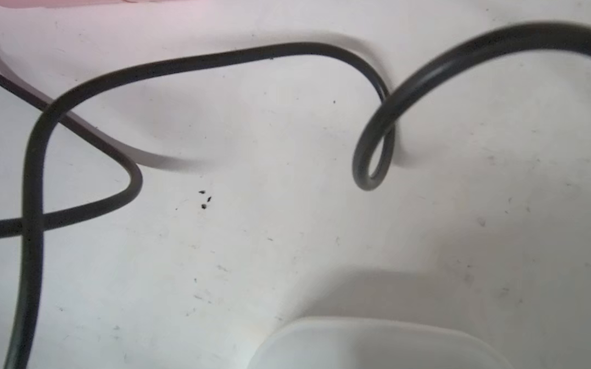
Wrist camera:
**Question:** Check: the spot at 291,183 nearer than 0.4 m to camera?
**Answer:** yes

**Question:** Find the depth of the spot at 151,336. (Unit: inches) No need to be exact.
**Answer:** about 7 in

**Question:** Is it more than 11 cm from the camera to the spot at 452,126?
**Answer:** yes

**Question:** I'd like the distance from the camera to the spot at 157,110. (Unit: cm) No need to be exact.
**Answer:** about 20 cm

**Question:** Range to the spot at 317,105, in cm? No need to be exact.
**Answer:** about 18 cm

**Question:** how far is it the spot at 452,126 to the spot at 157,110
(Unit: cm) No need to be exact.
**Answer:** about 15 cm

